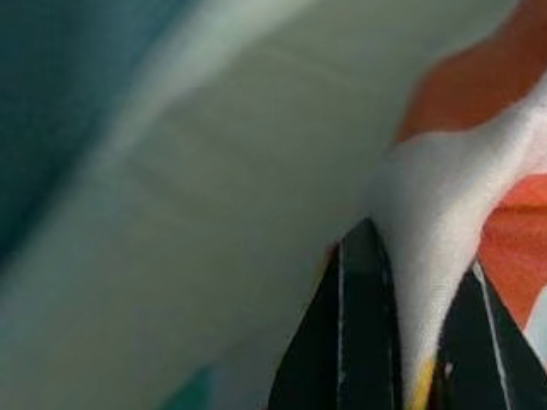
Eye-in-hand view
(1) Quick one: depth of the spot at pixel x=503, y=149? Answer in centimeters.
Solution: 8.3
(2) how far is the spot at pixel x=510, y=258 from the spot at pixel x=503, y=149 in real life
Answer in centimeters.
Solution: 2.9
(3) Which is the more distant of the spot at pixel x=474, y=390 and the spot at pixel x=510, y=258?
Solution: spot at pixel x=510, y=258
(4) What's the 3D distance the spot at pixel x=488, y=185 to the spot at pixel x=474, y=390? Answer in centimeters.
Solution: 2.5
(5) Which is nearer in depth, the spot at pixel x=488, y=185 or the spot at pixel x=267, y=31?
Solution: spot at pixel x=488, y=185
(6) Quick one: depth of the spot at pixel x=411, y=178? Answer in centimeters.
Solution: 8.4
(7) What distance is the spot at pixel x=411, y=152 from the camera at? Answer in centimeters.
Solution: 8.6
